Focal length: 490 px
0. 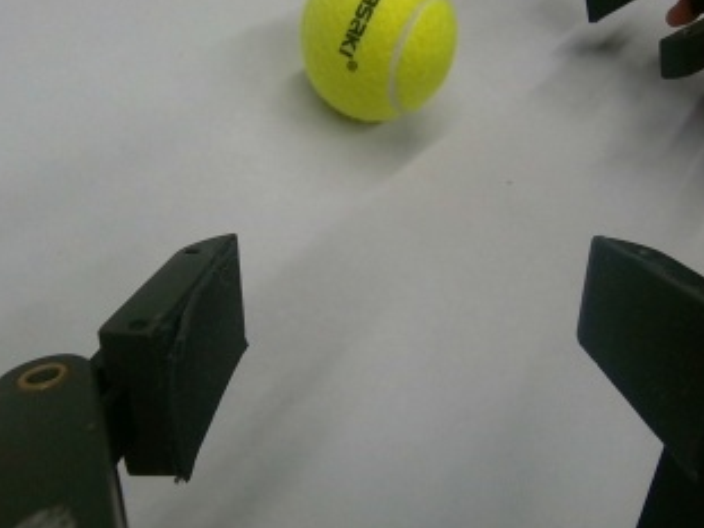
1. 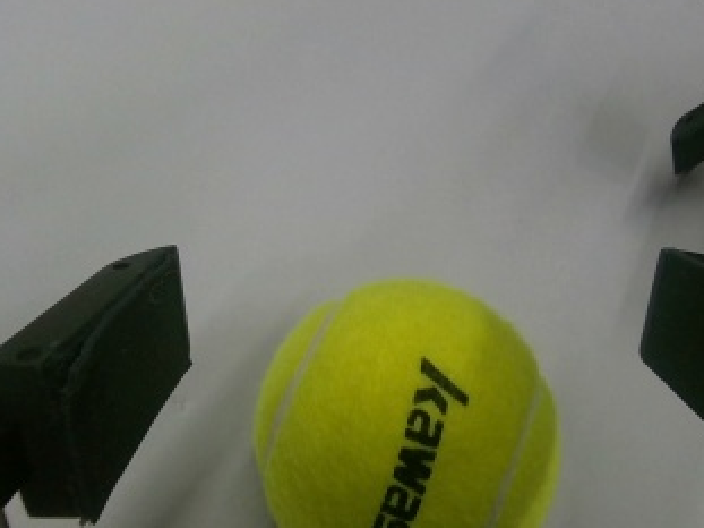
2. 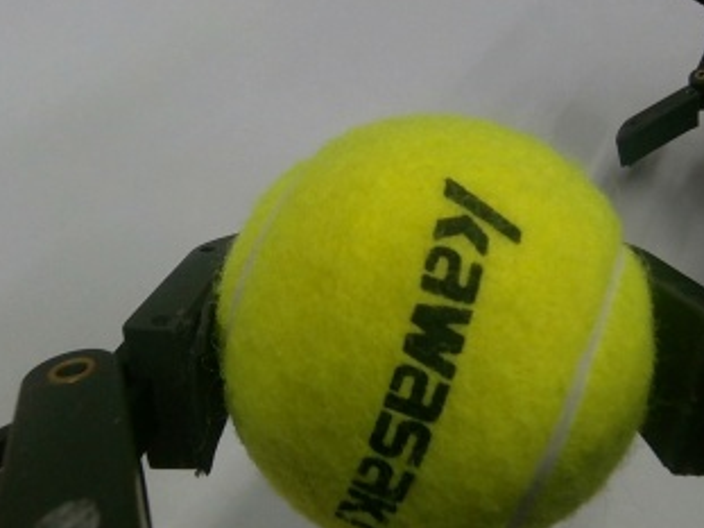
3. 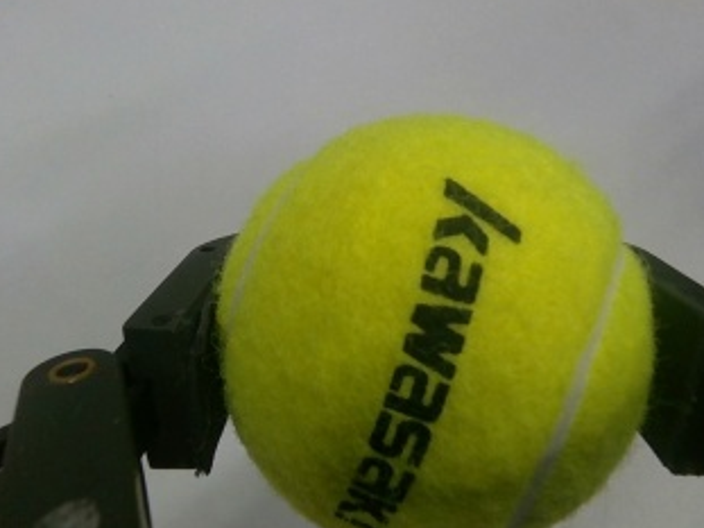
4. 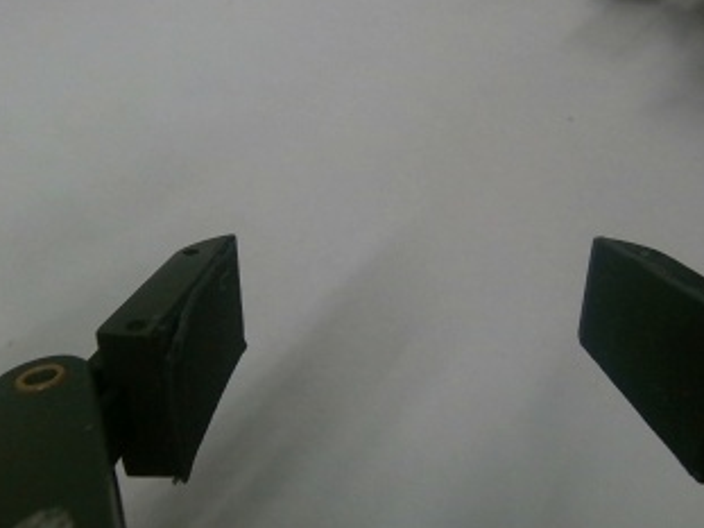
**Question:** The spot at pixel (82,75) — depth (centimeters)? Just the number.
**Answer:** 18.5

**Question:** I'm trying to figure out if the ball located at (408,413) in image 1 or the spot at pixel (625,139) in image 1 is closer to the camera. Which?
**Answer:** ball located at (408,413) in image 1

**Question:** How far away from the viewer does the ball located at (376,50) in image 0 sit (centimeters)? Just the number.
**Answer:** 18.1

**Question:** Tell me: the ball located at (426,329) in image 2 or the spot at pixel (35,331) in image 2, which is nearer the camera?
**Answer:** ball located at (426,329) in image 2

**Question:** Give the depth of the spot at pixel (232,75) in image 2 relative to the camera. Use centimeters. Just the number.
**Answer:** 24.0

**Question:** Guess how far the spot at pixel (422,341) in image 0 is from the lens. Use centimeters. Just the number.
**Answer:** 18.4

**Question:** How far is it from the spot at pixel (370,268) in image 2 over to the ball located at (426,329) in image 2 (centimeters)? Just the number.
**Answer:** 0.7

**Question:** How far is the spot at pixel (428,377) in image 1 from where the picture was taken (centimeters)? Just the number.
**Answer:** 8.6

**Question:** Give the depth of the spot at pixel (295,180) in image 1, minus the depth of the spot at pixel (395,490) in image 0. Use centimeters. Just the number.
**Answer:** 2.4

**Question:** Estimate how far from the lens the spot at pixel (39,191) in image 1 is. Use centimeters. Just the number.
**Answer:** 15.8

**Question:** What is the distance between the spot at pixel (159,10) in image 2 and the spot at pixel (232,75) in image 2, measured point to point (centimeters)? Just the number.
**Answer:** 5.3

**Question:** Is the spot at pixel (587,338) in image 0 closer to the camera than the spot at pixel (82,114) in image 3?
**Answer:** Yes.

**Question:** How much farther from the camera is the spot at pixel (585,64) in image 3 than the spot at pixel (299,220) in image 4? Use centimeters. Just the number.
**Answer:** 13.5

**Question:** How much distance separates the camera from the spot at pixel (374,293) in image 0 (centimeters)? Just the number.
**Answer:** 18.9

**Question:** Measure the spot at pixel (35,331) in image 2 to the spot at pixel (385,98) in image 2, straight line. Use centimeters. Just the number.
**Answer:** 18.8

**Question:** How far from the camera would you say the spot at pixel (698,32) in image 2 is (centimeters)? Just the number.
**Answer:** 33.6

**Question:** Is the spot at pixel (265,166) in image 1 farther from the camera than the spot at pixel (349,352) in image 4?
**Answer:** Yes.

